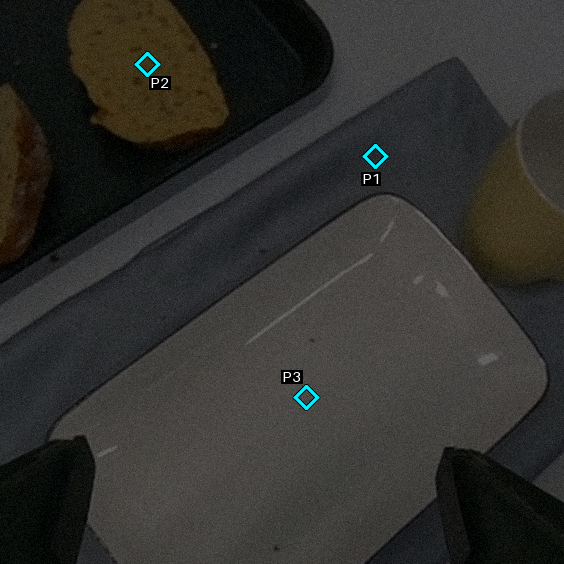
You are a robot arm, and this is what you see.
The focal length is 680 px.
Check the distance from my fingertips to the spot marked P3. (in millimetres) ~228 millimetres
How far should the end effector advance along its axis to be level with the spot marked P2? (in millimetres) ~316 millimetres
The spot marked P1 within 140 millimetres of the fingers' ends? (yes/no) No
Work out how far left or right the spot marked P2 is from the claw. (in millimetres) 80 millimetres left
